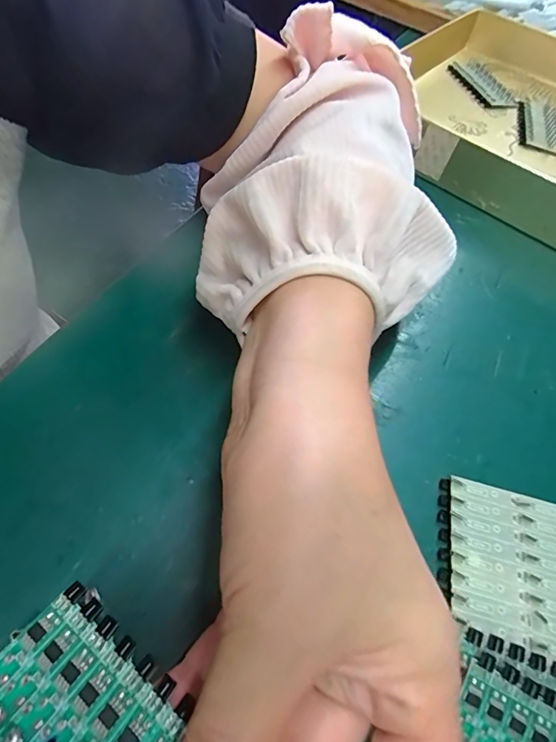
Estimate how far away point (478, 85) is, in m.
0.433
